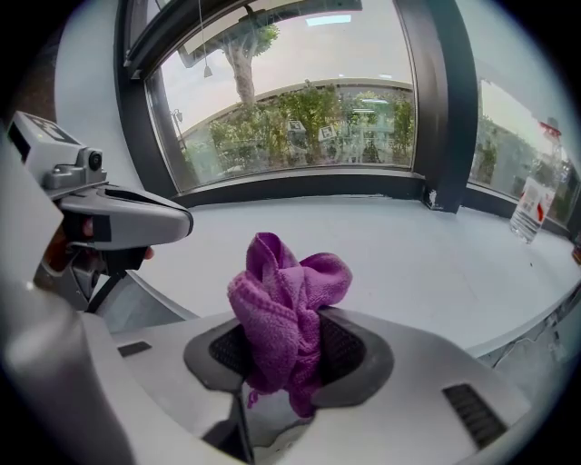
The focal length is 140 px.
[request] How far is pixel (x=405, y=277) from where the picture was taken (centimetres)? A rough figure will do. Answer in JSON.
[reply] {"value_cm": 12}
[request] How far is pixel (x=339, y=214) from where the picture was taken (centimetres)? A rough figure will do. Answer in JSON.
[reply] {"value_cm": 23}
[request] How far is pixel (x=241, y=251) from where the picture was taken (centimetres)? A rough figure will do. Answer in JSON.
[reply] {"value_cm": 20}
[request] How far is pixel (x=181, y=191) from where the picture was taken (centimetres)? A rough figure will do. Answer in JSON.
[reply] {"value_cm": 50}
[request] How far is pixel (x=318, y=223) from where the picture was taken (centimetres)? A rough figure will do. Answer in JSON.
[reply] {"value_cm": 22}
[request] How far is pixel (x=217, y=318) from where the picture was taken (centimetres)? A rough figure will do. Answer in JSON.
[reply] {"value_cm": 7}
